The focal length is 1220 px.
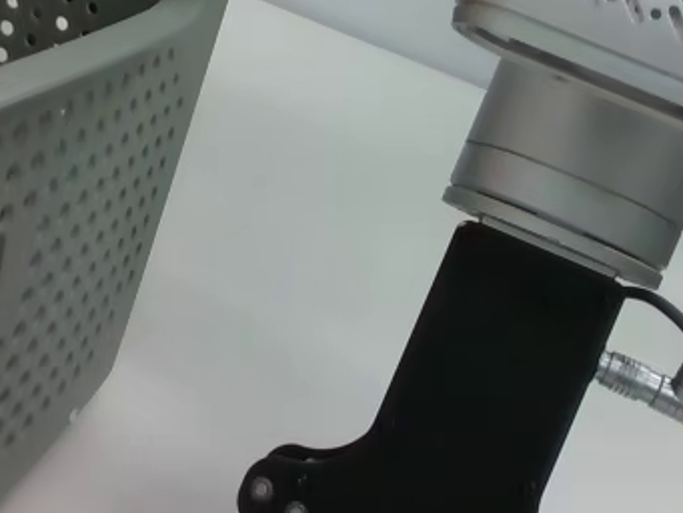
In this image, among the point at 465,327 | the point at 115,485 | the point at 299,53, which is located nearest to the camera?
the point at 465,327

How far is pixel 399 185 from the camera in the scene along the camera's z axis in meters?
0.665

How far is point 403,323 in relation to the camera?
53.1cm

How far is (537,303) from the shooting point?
25.7 centimetres

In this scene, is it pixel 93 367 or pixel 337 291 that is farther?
pixel 337 291

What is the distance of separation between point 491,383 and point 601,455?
9.60 inches

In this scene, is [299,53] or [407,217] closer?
[407,217]

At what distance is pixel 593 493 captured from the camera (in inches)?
18.26

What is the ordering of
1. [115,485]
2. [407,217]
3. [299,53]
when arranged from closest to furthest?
[115,485] < [407,217] < [299,53]

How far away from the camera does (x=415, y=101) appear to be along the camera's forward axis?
800 mm

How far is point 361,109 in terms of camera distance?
75.3 cm

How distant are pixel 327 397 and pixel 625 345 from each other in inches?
7.29

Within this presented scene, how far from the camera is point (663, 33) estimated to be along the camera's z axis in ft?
0.726

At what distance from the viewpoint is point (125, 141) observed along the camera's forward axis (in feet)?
1.058

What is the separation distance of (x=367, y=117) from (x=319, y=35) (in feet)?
0.450

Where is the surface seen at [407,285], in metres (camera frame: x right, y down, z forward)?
(0.030, 0.013, 0.563)

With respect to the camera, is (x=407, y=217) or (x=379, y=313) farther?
(x=407, y=217)

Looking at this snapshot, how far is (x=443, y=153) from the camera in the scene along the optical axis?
28.72 inches

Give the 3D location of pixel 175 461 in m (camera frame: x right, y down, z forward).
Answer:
(-0.054, 0.067, 0.403)

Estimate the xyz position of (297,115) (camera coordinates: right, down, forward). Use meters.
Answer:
(-0.026, -0.082, 0.708)

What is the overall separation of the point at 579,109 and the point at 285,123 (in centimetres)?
45.3

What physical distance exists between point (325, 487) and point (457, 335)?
0.045 metres
